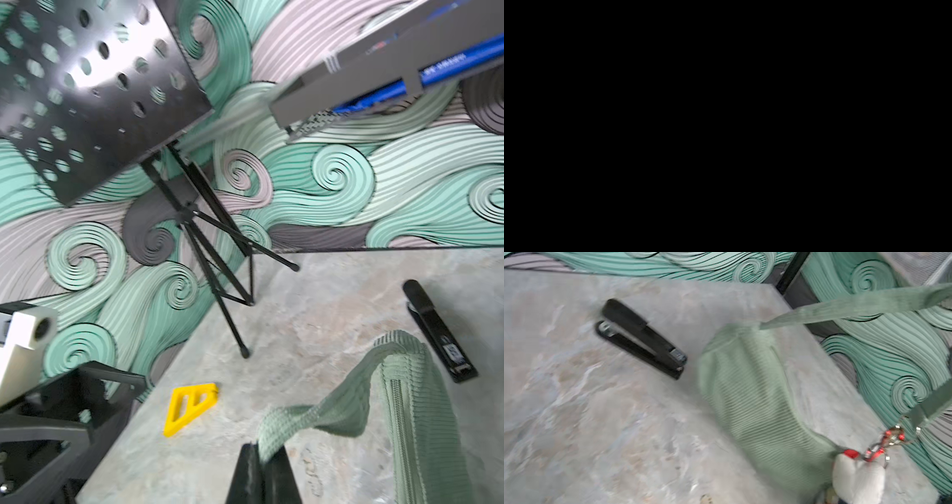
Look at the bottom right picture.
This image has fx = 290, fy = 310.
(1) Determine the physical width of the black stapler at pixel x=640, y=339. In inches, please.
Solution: Approx. 2.2 in.
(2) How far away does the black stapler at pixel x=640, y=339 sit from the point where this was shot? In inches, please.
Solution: Approx. 17.9 in.
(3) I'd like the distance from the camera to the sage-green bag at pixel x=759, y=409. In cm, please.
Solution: Approx. 41.2 cm.
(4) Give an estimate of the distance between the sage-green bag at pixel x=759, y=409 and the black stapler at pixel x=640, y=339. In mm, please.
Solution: Approx. 219 mm.
